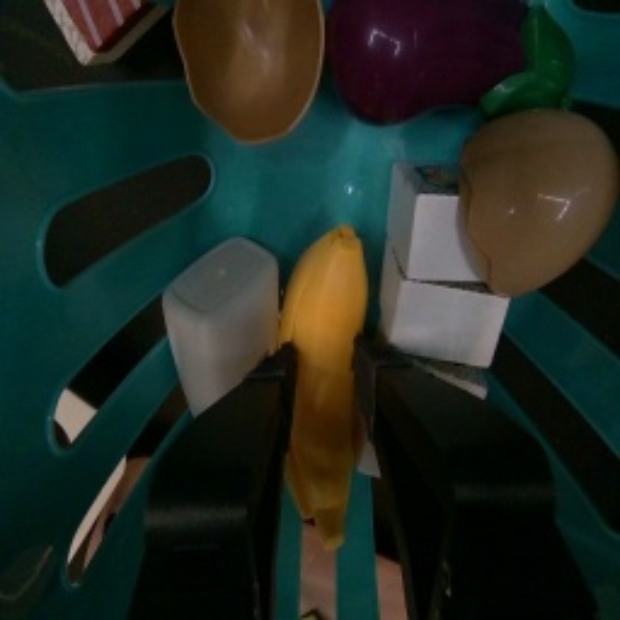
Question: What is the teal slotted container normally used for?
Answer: It is normally used for holding or carrying things.

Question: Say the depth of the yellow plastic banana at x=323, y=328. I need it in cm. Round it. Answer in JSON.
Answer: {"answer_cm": 14}

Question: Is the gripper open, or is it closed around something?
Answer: It is closed around a yellow toy banana.

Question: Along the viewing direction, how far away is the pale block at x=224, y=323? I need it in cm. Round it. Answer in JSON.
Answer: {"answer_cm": 12}

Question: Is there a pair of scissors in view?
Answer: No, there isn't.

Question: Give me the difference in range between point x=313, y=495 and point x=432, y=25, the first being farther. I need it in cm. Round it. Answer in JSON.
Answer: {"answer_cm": 4}

